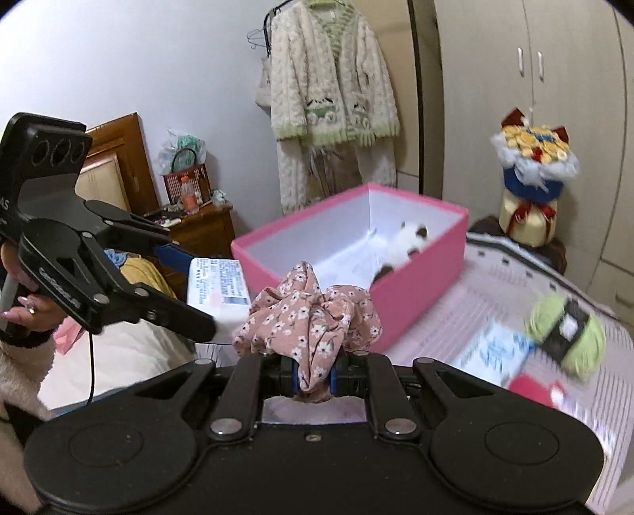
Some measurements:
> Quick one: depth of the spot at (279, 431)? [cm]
5.7cm.
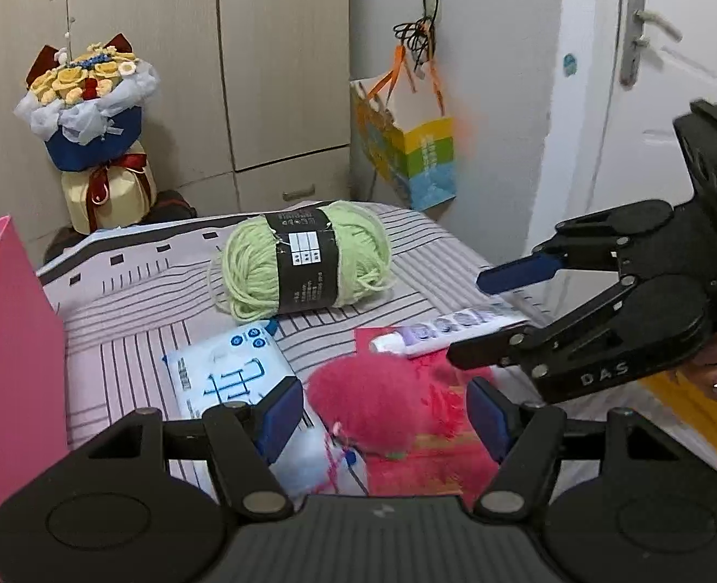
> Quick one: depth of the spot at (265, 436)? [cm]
10.7cm.
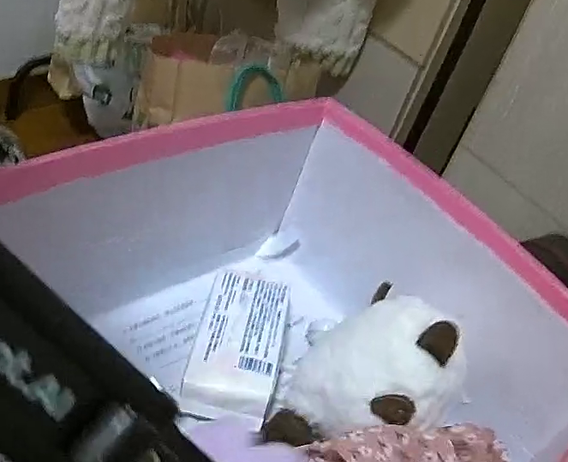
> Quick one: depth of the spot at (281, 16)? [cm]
120.5cm.
